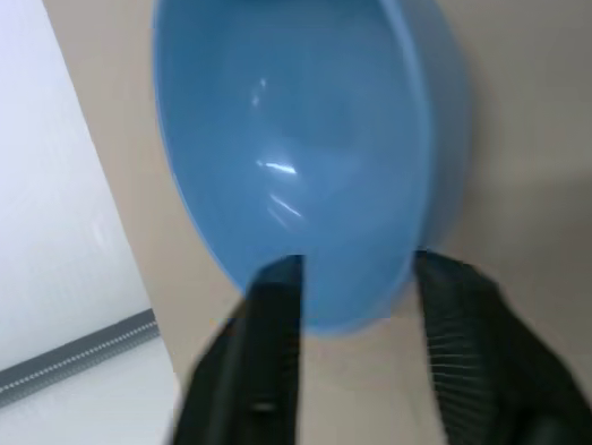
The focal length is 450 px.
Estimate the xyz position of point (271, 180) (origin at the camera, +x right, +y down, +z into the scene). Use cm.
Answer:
(-1.1, -1.9, 20.5)

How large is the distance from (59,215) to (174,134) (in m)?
0.487

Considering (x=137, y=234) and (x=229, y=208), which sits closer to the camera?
(x=229, y=208)

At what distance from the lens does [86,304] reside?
649mm

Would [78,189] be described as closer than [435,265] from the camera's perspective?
No

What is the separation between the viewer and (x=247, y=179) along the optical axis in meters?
0.206

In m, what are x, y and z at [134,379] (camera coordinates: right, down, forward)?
(-0.238, 0.233, 0.663)

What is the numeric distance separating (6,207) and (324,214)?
538 mm

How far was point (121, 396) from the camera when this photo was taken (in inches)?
25.66

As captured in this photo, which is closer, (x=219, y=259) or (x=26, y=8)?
(x=219, y=259)

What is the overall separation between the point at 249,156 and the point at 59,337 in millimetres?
570

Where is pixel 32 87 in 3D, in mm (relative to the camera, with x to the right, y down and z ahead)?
(-326, -167, 565)

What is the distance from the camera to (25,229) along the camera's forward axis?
0.592 m

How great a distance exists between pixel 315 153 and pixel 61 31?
0.484 meters

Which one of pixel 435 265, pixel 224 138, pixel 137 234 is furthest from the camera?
pixel 137 234

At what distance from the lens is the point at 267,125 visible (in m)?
0.199

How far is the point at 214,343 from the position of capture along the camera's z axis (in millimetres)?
77

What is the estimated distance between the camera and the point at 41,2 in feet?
1.840

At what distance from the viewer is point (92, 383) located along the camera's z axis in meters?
0.640

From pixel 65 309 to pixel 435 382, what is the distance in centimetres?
65.9

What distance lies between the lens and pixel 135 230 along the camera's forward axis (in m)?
0.544

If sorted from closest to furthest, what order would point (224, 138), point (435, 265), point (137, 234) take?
point (435, 265)
point (224, 138)
point (137, 234)

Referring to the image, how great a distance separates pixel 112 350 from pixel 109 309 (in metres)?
0.060
